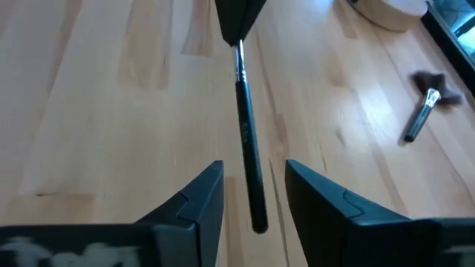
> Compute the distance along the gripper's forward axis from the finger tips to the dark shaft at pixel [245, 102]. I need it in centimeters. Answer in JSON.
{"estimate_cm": 3.8}
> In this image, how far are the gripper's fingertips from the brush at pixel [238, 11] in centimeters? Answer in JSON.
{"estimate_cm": 10.5}
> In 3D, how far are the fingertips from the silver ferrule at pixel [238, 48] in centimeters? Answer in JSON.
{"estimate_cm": 9.9}
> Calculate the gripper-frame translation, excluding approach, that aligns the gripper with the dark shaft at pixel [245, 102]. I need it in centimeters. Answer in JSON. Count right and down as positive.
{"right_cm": -0.6, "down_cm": -2.3}
